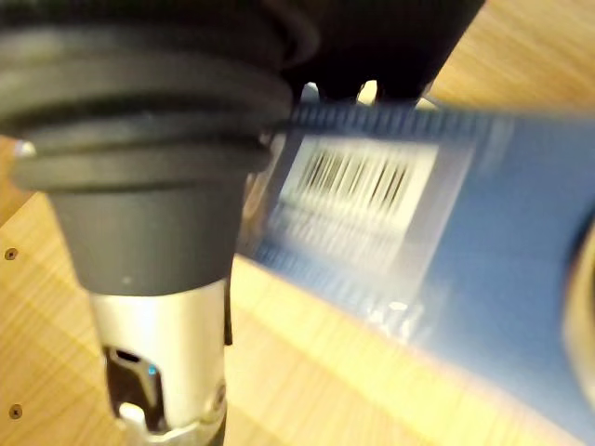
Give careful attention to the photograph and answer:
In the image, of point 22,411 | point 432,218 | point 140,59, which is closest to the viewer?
point 140,59

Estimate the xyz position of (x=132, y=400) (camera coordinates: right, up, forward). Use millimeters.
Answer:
(-50, -53, 89)

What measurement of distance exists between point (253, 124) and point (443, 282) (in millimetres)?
57

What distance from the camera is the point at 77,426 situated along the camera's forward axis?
0.858ft

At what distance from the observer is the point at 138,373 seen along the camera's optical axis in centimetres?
8.6

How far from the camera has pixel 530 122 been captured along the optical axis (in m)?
0.065

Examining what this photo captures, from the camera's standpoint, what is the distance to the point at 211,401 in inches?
3.22

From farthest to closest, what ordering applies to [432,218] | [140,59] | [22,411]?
[22,411]
[432,218]
[140,59]

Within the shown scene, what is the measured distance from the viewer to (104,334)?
8.2 cm

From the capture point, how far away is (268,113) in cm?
6.5

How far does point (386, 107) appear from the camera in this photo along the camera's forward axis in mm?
80

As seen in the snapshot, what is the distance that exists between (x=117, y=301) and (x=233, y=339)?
232 millimetres

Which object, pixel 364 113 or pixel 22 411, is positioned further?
pixel 22 411

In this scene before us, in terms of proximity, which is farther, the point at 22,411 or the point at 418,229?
the point at 22,411

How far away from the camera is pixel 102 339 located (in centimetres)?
8.4

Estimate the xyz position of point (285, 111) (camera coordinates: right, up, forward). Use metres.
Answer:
(-0.001, 0.031, 0.070)

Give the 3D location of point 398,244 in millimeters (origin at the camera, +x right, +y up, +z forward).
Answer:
(28, -3, 71)

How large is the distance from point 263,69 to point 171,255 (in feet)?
0.172

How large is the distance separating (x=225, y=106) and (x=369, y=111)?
0.044 m

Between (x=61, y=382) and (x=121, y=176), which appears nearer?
(x=121, y=176)

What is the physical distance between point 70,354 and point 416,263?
1.129 ft

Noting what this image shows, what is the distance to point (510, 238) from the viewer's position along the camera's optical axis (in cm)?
6.2

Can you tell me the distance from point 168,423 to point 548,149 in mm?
125
